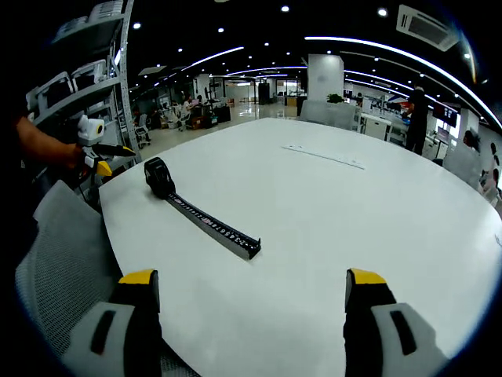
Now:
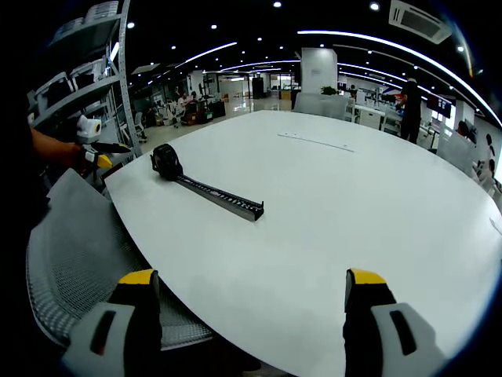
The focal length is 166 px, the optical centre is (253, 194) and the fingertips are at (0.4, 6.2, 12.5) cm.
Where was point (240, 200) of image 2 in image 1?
[234, 233]
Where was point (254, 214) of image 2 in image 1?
[249, 253]
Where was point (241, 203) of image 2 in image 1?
[235, 236]
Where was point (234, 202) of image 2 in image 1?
[227, 235]
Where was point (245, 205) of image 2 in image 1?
[239, 240]
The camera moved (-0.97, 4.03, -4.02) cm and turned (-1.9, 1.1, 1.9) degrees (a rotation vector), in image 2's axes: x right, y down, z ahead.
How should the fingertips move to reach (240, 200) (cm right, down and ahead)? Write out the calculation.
In image 1: (234, 233)
Lens distortion: small
Corrected for the turn = (234, 233) rotated by (1.9, -1.1, -1.9) degrees = (232, 228)
Parallax in y = 228 - 200 = 28 px
Pixels from centre = 228 - 194 = 34 px
Depth = (focal length · move down - pixels from centre · move ahead) / parallax = (166 · 4.03 - 34 · (-4.02)) / 28 = (668.98 - (-136.68)) / 28 = 805.66 / 28 = 28.8 cm
Right of the camera = (x - centre x) · depth / focal length = (240 - 253) · 28.8 / 166 = -2.3 cm
Down from the camera = (y - centre y) · depth / focal length = (200 - 194) · 28.8 / 166 = 1.0 cm
From the fingertips = (right, down, depth) - fingertips = (-2.3, 1.0, 28.8) - (0.4, 6.2, 12.5) = (-2.7, -5.2, 16.3) cm
Would the fingertips close on that exact spot? no
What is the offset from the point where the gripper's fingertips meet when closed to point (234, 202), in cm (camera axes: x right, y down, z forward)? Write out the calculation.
In image 1: (227, 235)
Lens distortion: small
Corrected for the turn = (227, 235) rotated by (1.9, -1.1, -1.9) degrees = (225, 230)
Parallax in y = 230 - 202 = 28 px
Pixels from centre = 230 - 194 = 36 px
Depth = (focal length · move down - pixels from centre · move ahead) / parallax = (166 · 4.03 - 36 · (-4.02)) / 28 = (668.98 - (-144.72)) / 28 = 813.7 / 28 = 29.1 cm
Right of the camera = (x - centre x) · depth / focal length = (234 - 253) · 29.1 / 166 = -3.3 cm
Down from the camera = (y - centre y) · depth / focal length = (202 - 194) · 29.1 / 166 = 1.4 cm
From the fingertips = (right, down, depth) - fingertips = (-3.3, 1.4, 29.1) - (0.4, 6.2, 12.5) = (-3.7, -4.8, 16.6) cm
Would the fingertips close on that exact spot? no
